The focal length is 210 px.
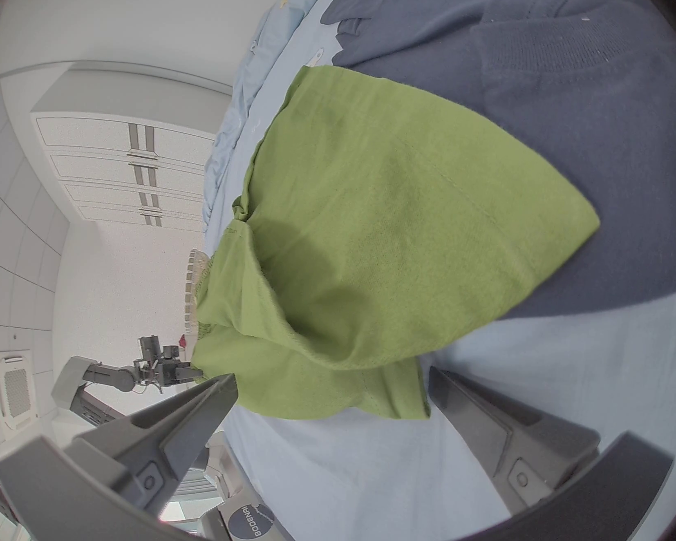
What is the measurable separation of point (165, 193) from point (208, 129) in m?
0.85

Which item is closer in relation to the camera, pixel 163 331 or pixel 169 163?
pixel 169 163

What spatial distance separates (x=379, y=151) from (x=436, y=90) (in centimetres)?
3.6

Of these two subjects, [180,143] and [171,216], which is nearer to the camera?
[180,143]

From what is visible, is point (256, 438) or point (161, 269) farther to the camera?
point (161, 269)

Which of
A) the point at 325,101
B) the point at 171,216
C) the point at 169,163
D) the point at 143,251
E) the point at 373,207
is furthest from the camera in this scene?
the point at 143,251

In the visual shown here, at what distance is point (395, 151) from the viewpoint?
0.08 meters

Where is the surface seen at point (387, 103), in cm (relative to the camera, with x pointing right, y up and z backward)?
(2.5, 8.0, -8.5)

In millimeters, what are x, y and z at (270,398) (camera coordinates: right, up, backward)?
(-50, -95, -138)

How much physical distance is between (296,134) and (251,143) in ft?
0.99

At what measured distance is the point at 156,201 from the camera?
5.098ft

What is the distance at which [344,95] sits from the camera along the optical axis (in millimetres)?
111

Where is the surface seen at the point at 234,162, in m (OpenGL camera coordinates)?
(-0.297, 0.314, -0.535)

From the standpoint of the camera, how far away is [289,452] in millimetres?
149

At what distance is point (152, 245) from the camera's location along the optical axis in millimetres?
2192

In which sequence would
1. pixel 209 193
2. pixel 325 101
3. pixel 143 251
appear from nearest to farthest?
pixel 325 101
pixel 209 193
pixel 143 251

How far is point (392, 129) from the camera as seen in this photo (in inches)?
3.21

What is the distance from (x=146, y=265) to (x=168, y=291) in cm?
47.2

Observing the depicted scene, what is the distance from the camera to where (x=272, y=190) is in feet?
0.61

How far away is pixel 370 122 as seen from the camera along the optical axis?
0.09m

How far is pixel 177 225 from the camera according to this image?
201.6cm

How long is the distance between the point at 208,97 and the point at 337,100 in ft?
5.83

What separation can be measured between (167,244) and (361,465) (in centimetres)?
316.0
